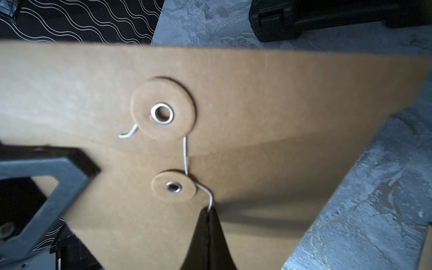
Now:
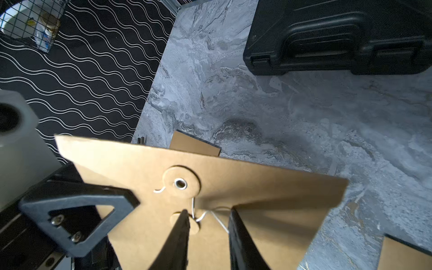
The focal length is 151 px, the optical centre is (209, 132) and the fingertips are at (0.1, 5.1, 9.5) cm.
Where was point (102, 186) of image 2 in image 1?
[32, 146]
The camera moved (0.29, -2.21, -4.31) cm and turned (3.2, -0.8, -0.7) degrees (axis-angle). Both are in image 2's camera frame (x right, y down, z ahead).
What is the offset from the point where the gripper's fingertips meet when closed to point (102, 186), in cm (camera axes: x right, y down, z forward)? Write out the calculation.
In image 1: (32, 146)
Lens distortion: small
With the camera's turn undone = (32, 146) rotated by (-3.2, 0.8, 0.7) degrees = (36, 152)
Shift in x = 36 - 102 = -66 px
Pixels from centre = 36 - 209 = -173 px
Depth = (focal length * move right - pixels from centre * move ahead) / shift = (151 * 0.29 - (-173) * (-4.31)) / (-66) = (43.79 - 745.63) / (-66) = -701.84 / (-66) = 10.6 cm
Right of the camera ~ -7.5 cm
Down from the camera ~ 3.6 cm
Offset = (right, down, depth) - fingertips = (-7.5, 3.6, 10.6) - (0.1, 5.1, 9.5) = (-7.6, -1.5, 1.1) cm
If I closed now, would that point be between the fingertips? no
